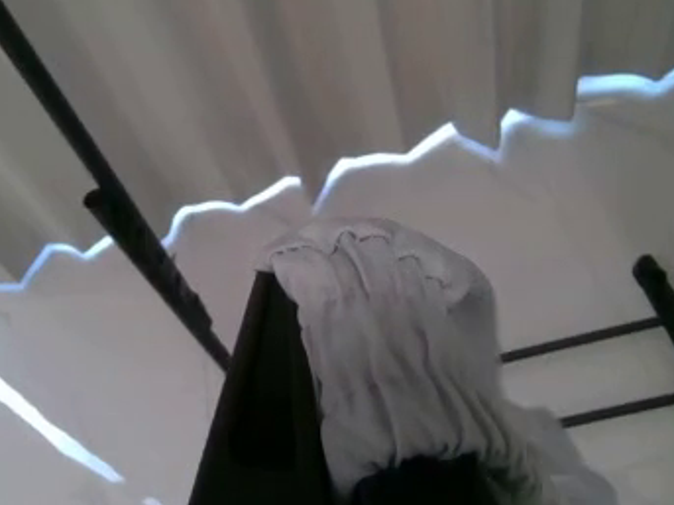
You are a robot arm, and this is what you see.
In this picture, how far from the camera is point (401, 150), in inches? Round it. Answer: About 61 inches from the camera.
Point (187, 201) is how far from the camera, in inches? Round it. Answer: 62 inches or so.
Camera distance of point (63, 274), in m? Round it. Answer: Point (63, 274) sits about 1.58 meters away.
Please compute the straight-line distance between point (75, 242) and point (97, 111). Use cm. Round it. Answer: 43 centimeters or so.
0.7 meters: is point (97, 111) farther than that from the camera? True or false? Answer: True
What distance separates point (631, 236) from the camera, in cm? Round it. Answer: 134 centimeters or so.
